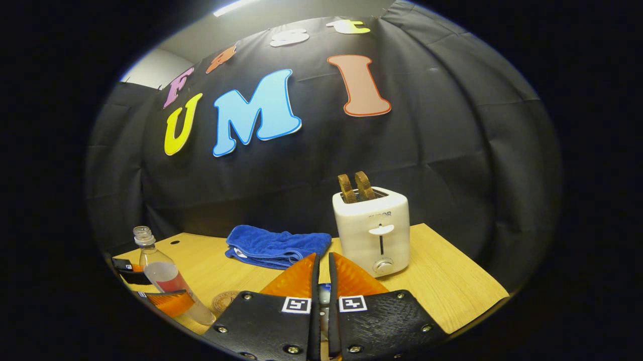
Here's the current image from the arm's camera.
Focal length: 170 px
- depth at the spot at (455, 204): 36.1 centimetres
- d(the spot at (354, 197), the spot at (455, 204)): 35.9 centimetres
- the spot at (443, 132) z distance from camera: 36.4 centimetres
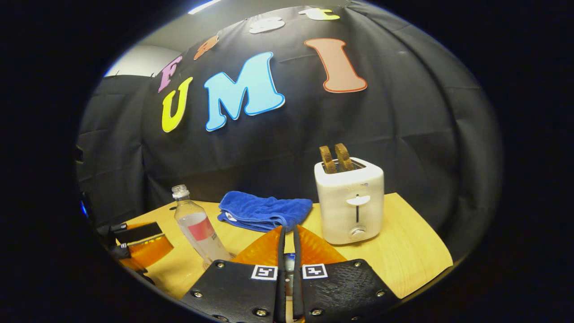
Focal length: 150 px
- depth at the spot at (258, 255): 8.0 centimetres
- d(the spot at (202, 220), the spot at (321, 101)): 47.0 centimetres
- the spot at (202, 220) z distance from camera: 17.6 centimetres
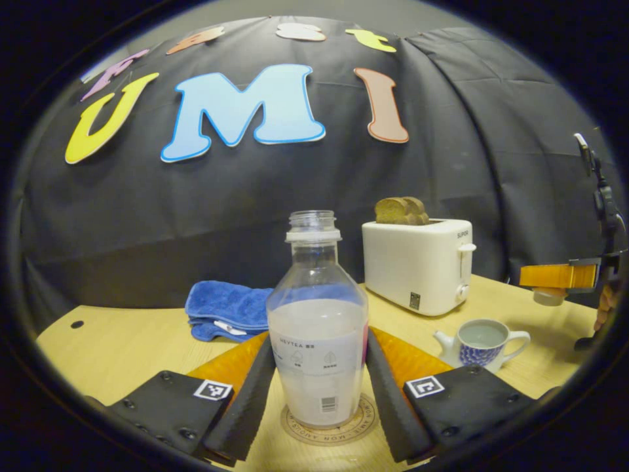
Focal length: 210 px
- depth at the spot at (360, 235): 46.2 centimetres
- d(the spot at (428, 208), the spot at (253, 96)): 55.0 centimetres
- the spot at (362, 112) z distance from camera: 42.3 centimetres
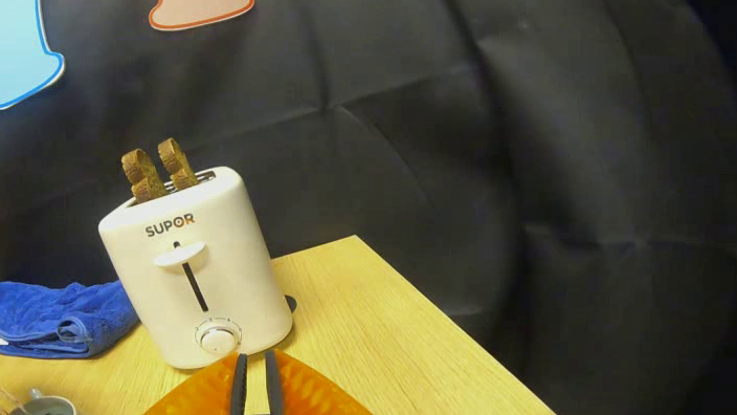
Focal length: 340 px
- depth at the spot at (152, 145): 37.6 centimetres
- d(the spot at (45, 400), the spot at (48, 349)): 22.0 centimetres
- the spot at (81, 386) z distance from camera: 17.5 centimetres
